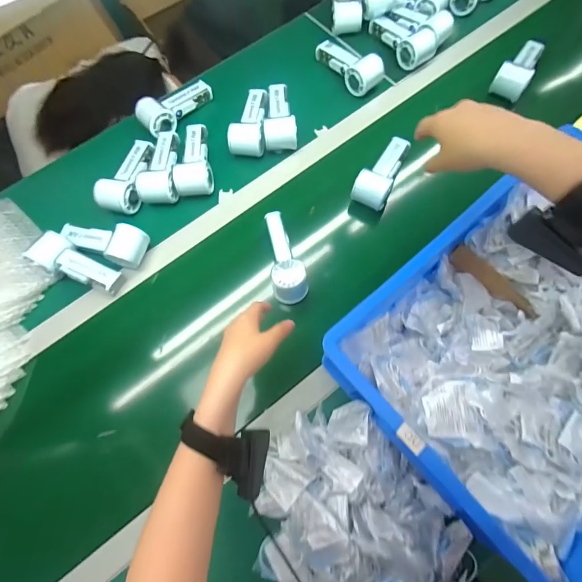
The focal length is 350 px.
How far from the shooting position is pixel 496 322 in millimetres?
493

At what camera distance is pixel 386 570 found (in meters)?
0.404

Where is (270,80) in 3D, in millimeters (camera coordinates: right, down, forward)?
(-43, -448, 758)

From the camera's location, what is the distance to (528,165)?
0.913 feet

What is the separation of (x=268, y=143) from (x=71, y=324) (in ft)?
1.548

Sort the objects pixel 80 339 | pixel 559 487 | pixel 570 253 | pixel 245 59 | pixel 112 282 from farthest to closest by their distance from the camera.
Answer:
pixel 245 59 → pixel 80 339 → pixel 112 282 → pixel 559 487 → pixel 570 253

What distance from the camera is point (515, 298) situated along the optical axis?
50.0 centimetres

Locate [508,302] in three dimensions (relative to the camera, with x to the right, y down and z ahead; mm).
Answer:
(322, 17, 514)

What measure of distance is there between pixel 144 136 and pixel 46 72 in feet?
2.109

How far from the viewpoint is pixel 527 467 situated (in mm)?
397

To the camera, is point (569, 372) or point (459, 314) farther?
point (459, 314)

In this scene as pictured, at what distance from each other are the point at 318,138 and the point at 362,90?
0.130 m

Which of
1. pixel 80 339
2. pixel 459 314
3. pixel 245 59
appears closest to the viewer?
pixel 459 314

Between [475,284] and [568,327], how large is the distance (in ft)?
0.421

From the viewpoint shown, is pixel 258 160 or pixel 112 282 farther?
pixel 258 160

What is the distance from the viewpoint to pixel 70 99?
868 mm

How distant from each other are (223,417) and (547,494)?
36.2 centimetres

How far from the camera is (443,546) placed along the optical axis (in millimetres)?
446

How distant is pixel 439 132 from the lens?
33.9 centimetres

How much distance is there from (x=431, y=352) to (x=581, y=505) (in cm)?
22.7

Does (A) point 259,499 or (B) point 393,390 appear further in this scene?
(A) point 259,499

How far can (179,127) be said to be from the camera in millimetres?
711

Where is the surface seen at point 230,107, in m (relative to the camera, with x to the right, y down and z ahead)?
(-0.126, -0.383, 0.744)
